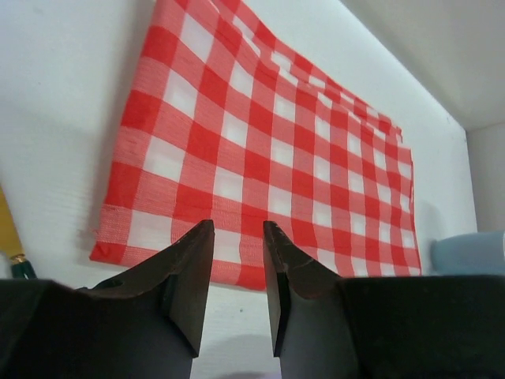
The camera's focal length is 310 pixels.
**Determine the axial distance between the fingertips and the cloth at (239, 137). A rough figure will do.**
6 in forward.

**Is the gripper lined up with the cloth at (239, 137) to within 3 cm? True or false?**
False.

